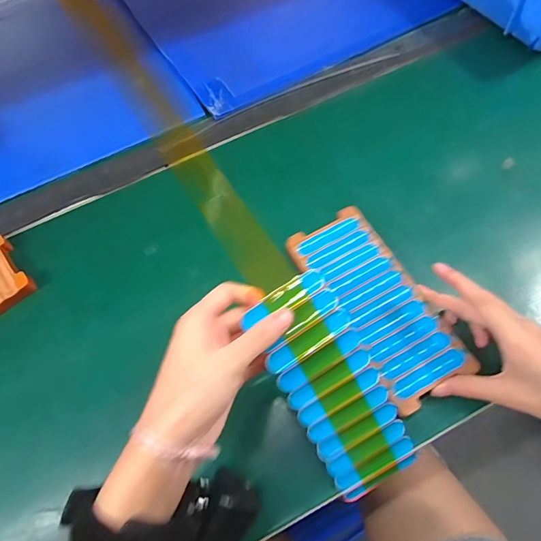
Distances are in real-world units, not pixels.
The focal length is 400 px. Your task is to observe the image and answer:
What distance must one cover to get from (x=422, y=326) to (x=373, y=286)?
50 millimetres

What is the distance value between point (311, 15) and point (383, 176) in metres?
0.28

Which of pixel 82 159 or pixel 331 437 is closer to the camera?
pixel 331 437

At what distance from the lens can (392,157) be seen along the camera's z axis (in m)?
0.42

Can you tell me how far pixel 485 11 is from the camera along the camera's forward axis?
501 millimetres

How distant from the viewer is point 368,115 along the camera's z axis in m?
0.44

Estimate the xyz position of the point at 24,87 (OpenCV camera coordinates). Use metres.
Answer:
(-0.319, -0.238, 0.522)

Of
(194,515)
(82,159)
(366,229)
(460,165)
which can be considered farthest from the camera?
(82,159)

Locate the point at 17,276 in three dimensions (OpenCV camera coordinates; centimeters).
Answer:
(-23.5, 0.5, 37.2)

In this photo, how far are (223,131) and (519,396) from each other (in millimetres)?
376

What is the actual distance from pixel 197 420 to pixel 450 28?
0.54 m

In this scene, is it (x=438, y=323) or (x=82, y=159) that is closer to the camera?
(x=438, y=323)

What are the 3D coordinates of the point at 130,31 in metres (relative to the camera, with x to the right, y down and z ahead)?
(-0.188, -0.321, 0.538)

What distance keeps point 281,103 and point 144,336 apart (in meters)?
0.30

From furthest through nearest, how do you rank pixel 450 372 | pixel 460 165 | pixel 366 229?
1. pixel 460 165
2. pixel 366 229
3. pixel 450 372

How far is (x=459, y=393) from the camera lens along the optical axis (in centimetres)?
29.8

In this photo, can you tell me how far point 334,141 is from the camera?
0.43 meters

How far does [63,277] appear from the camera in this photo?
387 mm

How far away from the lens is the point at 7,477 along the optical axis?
12.16 inches

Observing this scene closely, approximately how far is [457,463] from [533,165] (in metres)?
0.89

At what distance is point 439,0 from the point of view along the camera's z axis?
53.3 centimetres

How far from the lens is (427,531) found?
470 mm

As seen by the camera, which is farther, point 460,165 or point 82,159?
point 82,159
